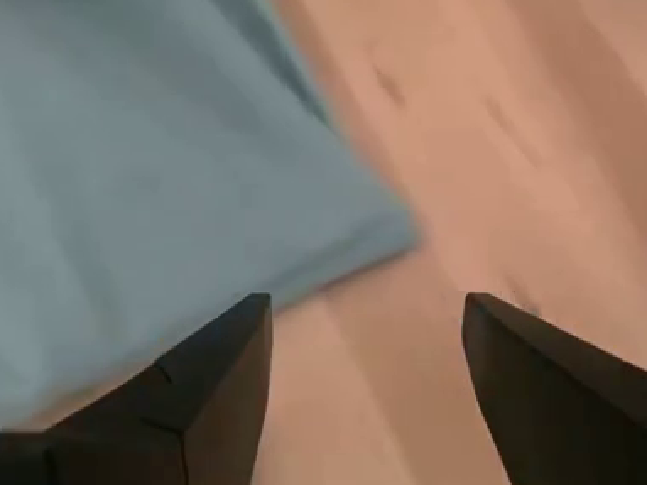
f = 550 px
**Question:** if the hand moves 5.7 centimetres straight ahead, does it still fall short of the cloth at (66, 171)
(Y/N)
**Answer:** Y

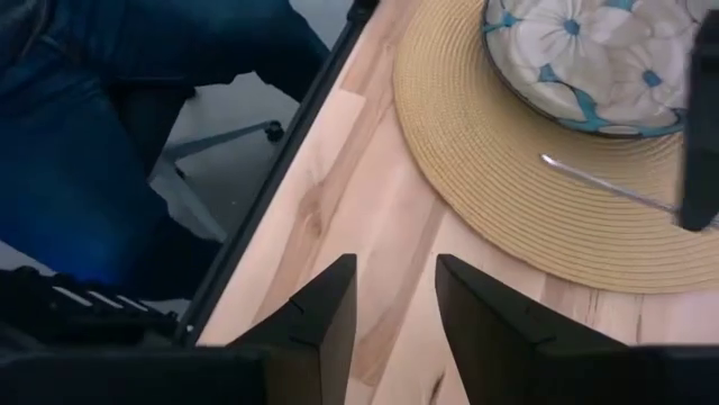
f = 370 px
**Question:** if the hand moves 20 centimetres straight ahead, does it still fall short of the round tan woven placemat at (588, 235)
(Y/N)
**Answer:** N

